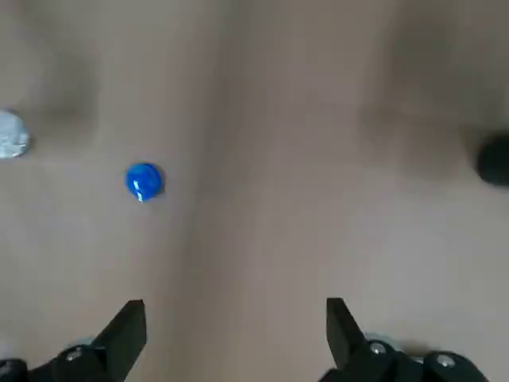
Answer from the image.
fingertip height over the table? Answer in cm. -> about 40.1 cm
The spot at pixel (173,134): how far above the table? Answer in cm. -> about 0.0 cm
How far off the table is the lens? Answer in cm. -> about 54.8 cm
